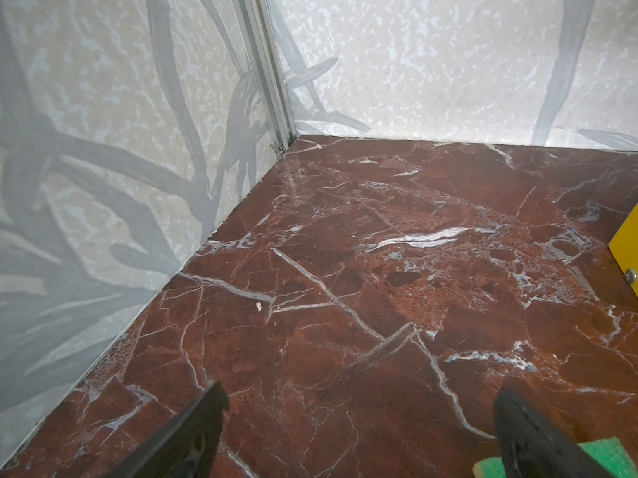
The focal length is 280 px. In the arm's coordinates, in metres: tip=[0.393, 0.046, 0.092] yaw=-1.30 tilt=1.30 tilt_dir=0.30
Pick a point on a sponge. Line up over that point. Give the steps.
Sponge: at (605, 449)
Spot straight below the gripper: (370, 469)
Offset right in the image ≈ 0.112 m
Offset up in the image ≈ 0.000 m
Image right, in the arm's axes = (cos(yaw), sin(yaw)) = (cos(-1.30), sin(-1.30)) = (0.267, -0.964)
Image up, in the arm's axes = (-sin(yaw), cos(yaw)) = (0.964, 0.267)
Move = offset right * image right + offset up * image up = 0.112 * (0.267, -0.964) + 0.000 * (0.964, 0.267) = (0.030, -0.108) m
New position = tip + move = (0.393, 0.046) + (0.030, -0.108) = (0.423, -0.062) m
Length of the move = sqrt(0.030^2 + (-0.108)^2) = 0.112 m
Lined up before the move (within 0.02 m)? 0.112 >= 0.02, so no
